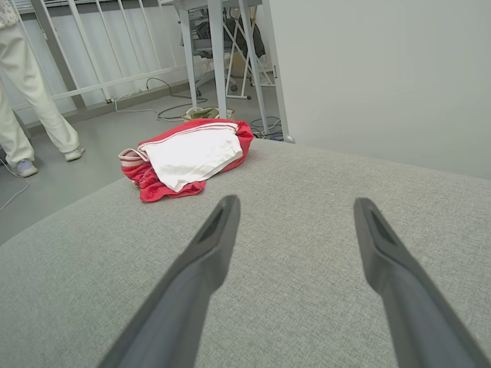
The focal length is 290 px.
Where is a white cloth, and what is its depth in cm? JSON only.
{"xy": [189, 156], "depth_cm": 43.6}
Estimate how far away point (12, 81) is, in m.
1.393
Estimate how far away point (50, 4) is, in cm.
215.1
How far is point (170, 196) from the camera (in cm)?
41.1
